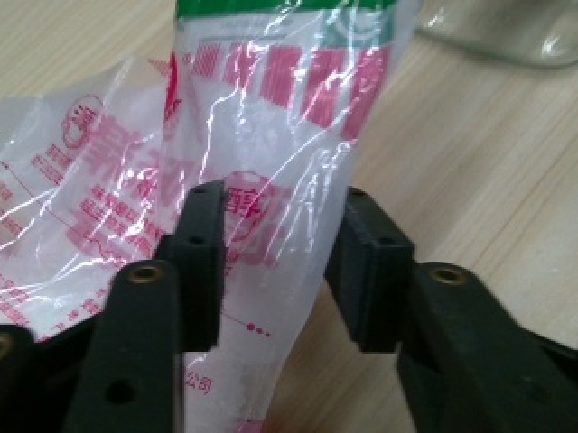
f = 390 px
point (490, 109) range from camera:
14.2 cm
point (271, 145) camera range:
9.0 cm
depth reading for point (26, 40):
21.5 cm
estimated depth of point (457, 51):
15.6 cm
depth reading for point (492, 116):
14.0 cm
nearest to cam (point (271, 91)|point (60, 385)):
point (60, 385)
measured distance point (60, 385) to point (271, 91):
7.3 cm
